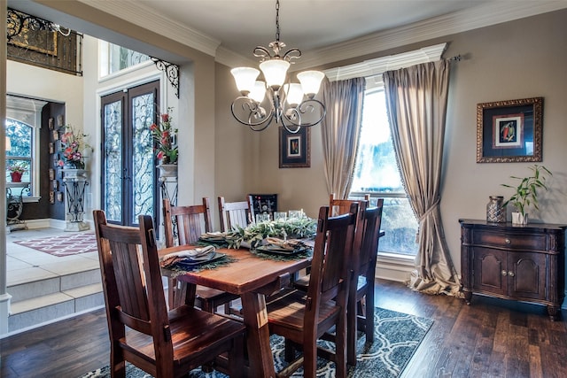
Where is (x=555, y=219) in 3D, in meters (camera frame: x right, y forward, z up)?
(2.58, 3.09, -0.29)

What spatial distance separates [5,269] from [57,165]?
182 inches

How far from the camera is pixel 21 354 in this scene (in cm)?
228

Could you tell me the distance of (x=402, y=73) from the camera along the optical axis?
12.6 feet

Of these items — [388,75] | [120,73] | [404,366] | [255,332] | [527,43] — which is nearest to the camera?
[255,332]

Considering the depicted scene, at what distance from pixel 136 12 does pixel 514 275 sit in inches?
173

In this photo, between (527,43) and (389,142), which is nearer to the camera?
(527,43)

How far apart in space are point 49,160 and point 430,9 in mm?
7381

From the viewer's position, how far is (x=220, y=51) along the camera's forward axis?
4.40m

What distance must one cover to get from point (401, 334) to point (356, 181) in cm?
217

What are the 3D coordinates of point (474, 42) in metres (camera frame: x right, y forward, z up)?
(2.04, 3.49, 1.57)

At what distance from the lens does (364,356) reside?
2.26 metres

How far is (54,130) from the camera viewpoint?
665 centimetres

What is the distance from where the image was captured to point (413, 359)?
2.23m

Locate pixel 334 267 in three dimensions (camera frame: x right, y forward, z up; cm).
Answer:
(28, 179, -43)

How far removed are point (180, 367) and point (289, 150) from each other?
3762 mm

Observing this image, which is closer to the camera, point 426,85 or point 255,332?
point 255,332

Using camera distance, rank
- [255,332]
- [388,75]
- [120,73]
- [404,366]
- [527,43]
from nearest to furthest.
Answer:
1. [255,332]
2. [404,366]
3. [527,43]
4. [388,75]
5. [120,73]

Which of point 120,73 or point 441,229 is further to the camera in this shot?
point 120,73

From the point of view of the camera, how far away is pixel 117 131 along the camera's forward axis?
568 cm

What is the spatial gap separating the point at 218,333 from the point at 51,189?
22.6 feet

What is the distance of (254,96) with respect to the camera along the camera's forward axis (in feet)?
9.02

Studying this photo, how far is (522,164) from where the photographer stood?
325 cm
